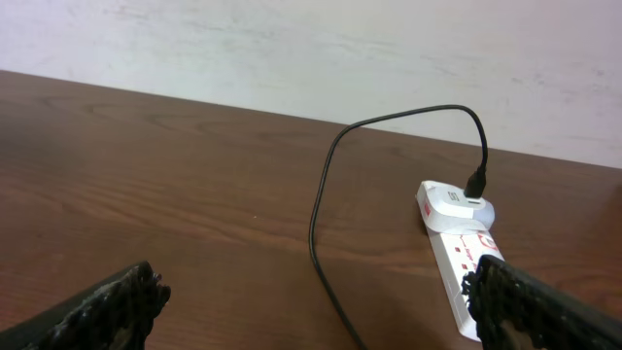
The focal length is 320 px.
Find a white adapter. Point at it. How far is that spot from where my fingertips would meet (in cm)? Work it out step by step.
Where the fingertips would meet: at (307, 289), depth: about 9.5 cm
White adapter: at (459, 217), depth: about 32.9 cm
Ahead = object depth - fingertip depth = 32.9 - 9.5 = 23.4 cm
Right of the fingertips: about 15.8 cm
Down from the fingertips: about 1.1 cm
Total distance = sqrt(ahead^2 + right^2 + down^2) = sqrt(23.4^2 + 15.8^2 + 1.1^2) = 28.3 cm
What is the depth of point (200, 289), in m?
0.270
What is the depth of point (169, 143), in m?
0.472
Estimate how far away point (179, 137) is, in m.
0.490
